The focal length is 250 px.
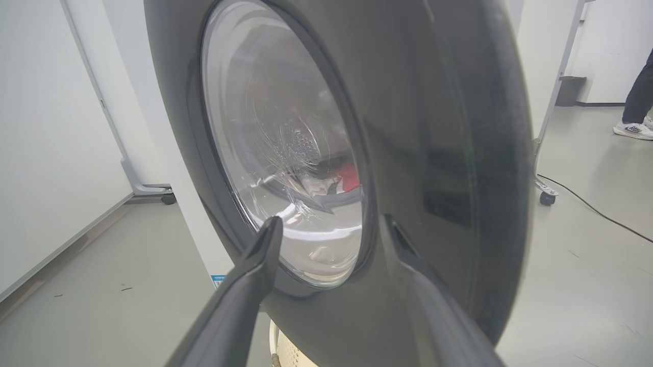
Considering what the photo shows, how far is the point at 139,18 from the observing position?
292mm

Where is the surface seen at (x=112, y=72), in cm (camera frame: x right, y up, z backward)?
(-75.0, 42.6, -83.2)

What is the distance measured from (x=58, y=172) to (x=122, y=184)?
25.1 centimetres

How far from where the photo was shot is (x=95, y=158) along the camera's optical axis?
0.88 meters

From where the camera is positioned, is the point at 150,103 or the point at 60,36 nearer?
the point at 150,103

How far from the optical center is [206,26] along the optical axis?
0.17m

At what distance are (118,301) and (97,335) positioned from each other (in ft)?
0.27

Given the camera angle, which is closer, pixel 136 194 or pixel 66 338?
pixel 66 338

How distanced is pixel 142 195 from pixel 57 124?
1.288 ft

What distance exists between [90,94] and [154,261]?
67.4cm

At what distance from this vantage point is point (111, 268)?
62.8 centimetres

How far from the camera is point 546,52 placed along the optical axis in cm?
79.6

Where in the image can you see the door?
(433, 153)

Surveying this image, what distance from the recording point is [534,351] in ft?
1.75

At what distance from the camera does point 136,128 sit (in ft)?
3.08

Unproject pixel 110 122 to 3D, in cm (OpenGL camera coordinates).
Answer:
(-83.2, 27.6, -92.2)

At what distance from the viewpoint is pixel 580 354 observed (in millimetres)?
531

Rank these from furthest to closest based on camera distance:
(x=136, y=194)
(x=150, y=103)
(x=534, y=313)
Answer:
(x=136, y=194) > (x=534, y=313) > (x=150, y=103)
